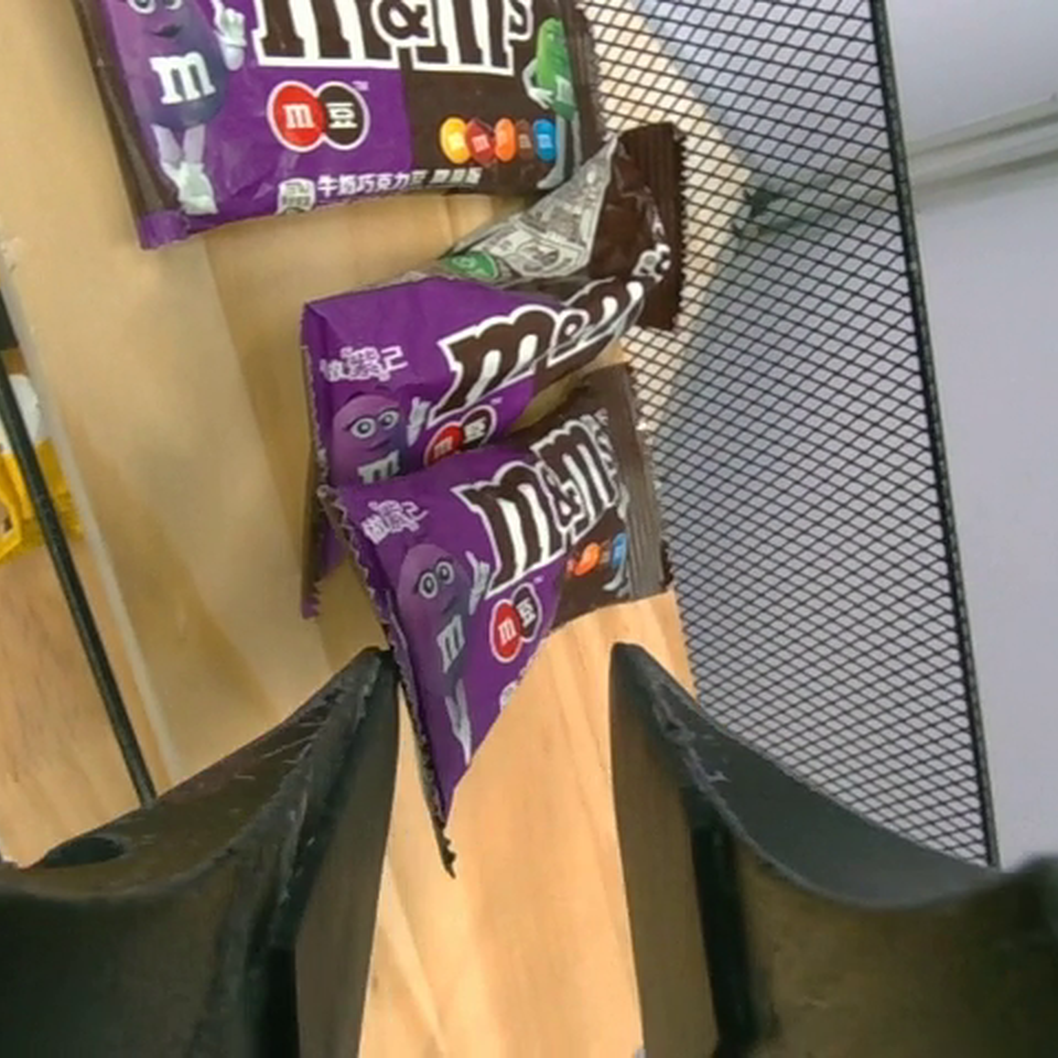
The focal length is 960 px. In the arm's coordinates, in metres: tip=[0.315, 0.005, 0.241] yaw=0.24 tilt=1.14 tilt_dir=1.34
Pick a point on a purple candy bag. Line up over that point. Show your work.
Purple candy bag: pixel (292, 104)
Going straight down, the gripper lands at: (303, 652)
Gap right in the image ~ -0.018 m
Gap up in the image ~ 0.098 m
Image right, in the arm's axes = (cos(yaw), sin(yaw)) = (cos(0.24), sin(0.24)) = (0.971, 0.238)
Image up, in the arm's axes = (-sin(yaw), cos(yaw)) = (-0.238, 0.971)
Move = gap right * image right + gap up * image up = -0.018 * (0.971, 0.238) + 0.098 * (-0.238, 0.971) = (-0.041, 0.091) m
Target = tip + move = (0.315, 0.005) + (-0.041, 0.091) = (0.274, 0.096) m
Length of the move = sqrt((-0.041)**2 + 0.091**2) = 0.100 m
Lined up before moving (within 0.02 m)? 0.100 >= 0.02, so no
